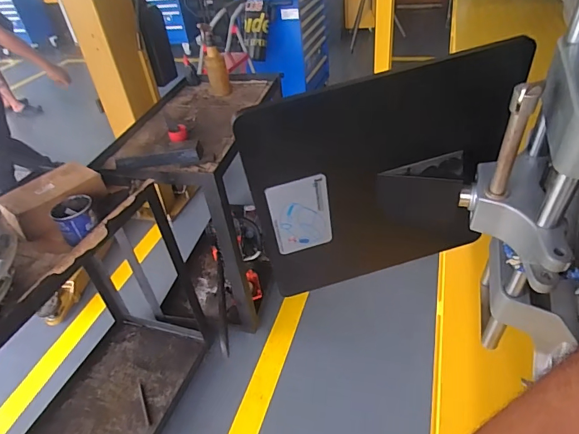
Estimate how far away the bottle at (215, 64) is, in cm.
174.6
